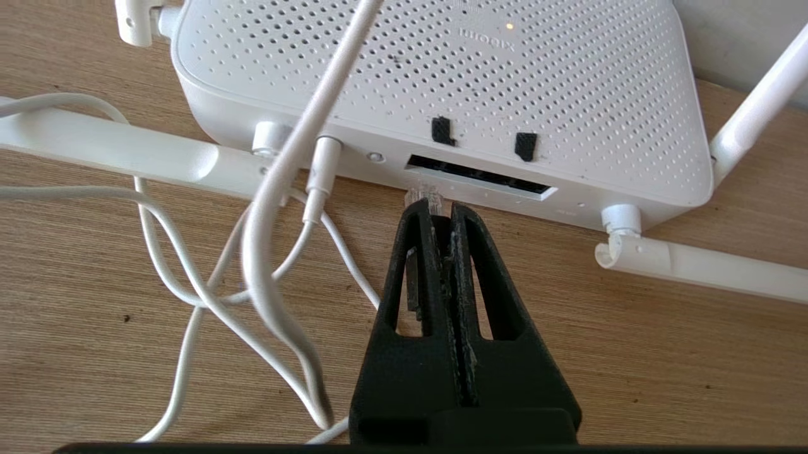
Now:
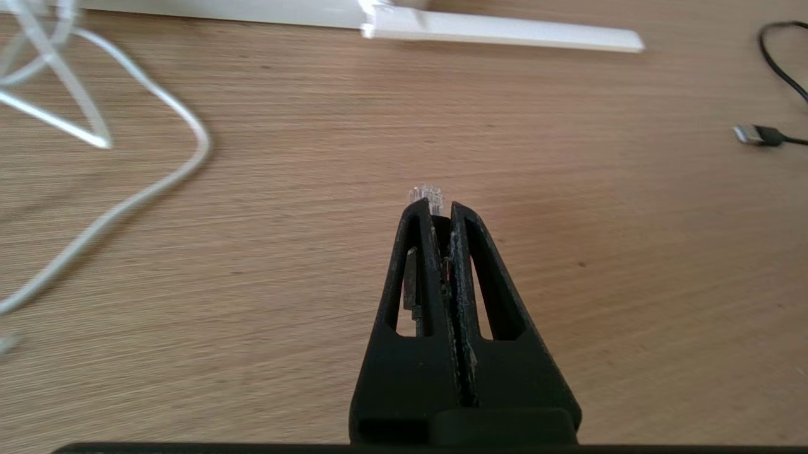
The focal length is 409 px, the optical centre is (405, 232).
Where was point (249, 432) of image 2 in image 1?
out of view
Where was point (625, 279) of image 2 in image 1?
out of view
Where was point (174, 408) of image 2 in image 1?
out of view
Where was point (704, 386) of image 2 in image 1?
out of view
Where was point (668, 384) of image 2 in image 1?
out of view
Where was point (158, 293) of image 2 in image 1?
out of view
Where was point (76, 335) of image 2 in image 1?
out of view
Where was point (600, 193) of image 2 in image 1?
out of view
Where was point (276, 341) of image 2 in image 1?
out of view
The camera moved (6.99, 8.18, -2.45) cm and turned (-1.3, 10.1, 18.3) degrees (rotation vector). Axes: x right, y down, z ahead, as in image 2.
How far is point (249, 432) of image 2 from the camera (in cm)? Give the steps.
Match in image 1: out of view, so can't triangulate
Depth ≈ 13.3 cm
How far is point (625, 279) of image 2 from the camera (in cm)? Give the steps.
Match in image 1: out of view, so can't triangulate
Depth ≈ 21.1 cm
